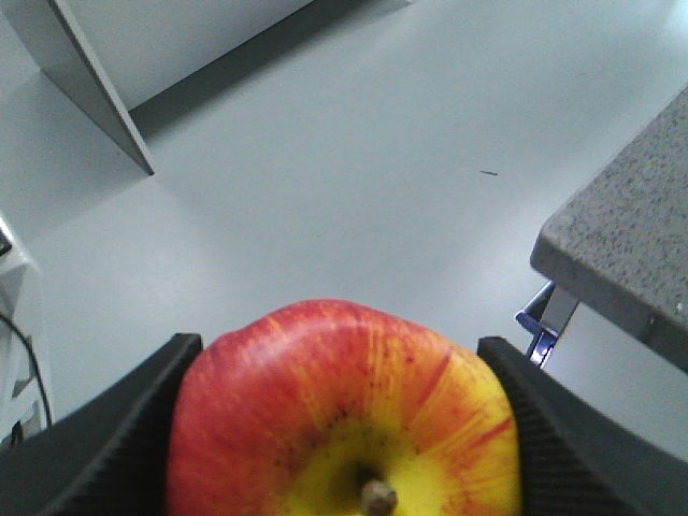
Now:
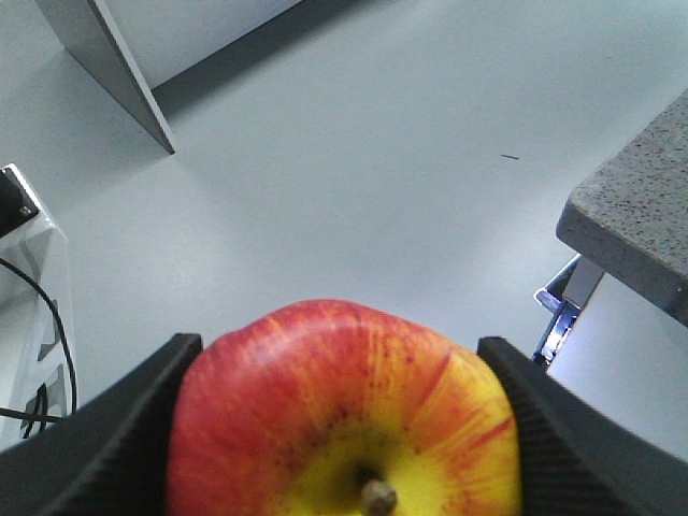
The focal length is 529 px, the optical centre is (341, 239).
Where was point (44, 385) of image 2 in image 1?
[19, 422]
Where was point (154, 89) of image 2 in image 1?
[131, 111]
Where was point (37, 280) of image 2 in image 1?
[10, 316]
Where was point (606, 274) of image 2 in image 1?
[581, 303]
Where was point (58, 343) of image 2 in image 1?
[33, 379]
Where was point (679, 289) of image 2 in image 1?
[652, 321]
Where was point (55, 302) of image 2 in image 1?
[29, 338]
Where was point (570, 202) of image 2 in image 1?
[542, 234]
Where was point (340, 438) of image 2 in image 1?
moved
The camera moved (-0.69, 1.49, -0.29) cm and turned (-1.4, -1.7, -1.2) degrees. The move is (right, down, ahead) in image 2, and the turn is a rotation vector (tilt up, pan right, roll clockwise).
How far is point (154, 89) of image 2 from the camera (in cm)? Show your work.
In image 1: (131, 111)
Lens distortion: small
Corrected for the turn = (131, 111) rotated by (1.4, 1.7, 1.2) degrees = (151, 95)
Shift in y = 95 - 89 = 6 px, too small to triangulate
Depth ≈ 174.9 cm
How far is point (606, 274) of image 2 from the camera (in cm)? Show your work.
In image 1: (581, 303)
Lens distortion: small
Corrected for the turn = (581, 303) rotated by (1.4, 1.7, 1.2) degrees = (598, 296)
Shift in y = 296 - 274 = 22 px
Pixels from centre = 296 - 239 = 57 px
Depth = (focal length * move down - pixels from centre * move ahead) / shift = (529 * 1.49 - 57 * (-0.29)) / 22 = (788.21 - (-16.53)) / 22 = 804.74 / 22 = 36.6 cm
